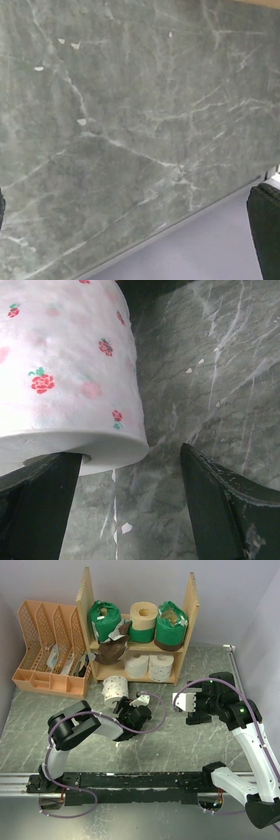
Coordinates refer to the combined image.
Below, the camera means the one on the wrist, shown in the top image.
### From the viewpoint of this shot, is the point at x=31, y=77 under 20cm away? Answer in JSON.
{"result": false}

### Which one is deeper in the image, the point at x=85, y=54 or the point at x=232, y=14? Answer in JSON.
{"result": "point at x=232, y=14"}

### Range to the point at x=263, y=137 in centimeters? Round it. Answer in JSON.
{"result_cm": 65}

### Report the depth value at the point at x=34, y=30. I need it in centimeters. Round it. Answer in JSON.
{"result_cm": 35}

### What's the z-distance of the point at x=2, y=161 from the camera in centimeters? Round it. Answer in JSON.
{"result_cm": 38}

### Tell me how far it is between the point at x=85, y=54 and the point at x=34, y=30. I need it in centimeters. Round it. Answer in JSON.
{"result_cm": 6}

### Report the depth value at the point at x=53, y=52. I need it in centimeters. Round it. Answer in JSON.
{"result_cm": 37}

